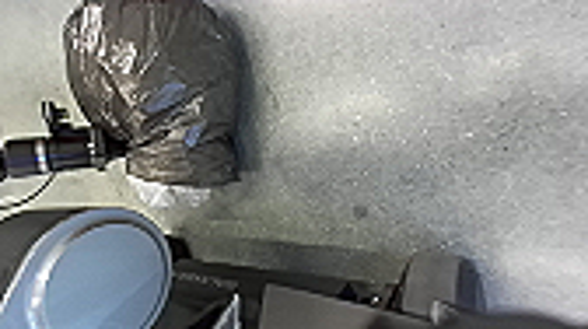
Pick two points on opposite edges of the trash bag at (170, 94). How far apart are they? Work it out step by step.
True span ≈ 24.0 cm
Opposite edges: (75, 94), (236, 94)
Span in the image = 236 - 75 = 161 px
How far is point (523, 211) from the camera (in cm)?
35.8
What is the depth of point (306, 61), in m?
0.465
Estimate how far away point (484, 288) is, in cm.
39.5
